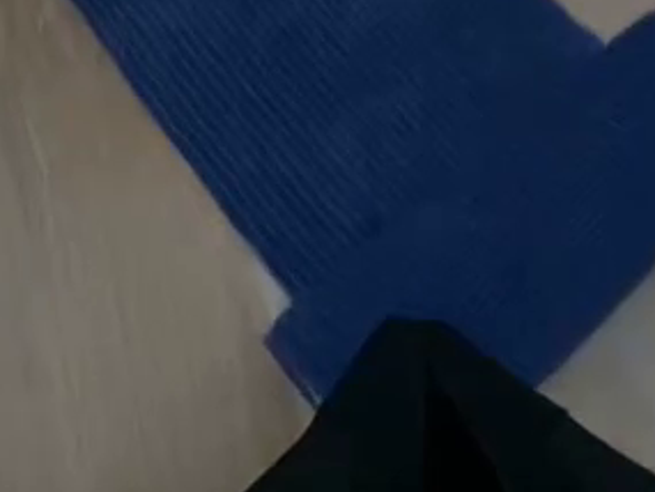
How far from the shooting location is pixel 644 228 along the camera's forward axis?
149 mm

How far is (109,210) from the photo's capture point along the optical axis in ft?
0.522

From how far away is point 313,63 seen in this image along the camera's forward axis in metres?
0.167

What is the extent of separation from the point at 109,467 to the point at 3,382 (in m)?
0.027

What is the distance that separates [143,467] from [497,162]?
3.69 inches

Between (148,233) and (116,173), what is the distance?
1.6cm

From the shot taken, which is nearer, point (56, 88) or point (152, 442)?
point (152, 442)

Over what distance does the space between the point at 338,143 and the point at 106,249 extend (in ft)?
0.176

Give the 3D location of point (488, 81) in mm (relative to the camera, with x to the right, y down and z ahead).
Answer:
(36, -37, 164)

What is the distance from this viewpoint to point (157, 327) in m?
0.151

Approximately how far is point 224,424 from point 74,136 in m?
0.071

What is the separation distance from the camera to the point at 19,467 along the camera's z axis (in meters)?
0.143

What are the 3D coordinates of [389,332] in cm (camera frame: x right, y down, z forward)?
(0.8, 1.1, 10.0)

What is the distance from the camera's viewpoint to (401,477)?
6.2 cm

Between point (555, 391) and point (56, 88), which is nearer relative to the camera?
point (555, 391)

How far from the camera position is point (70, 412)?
0.479 feet

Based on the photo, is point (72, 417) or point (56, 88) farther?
point (56, 88)

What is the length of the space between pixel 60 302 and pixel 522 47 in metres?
0.115

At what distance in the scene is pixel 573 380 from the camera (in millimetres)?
148

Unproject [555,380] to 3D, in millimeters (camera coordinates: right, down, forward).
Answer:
(46, 27, 148)

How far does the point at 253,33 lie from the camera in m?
0.169
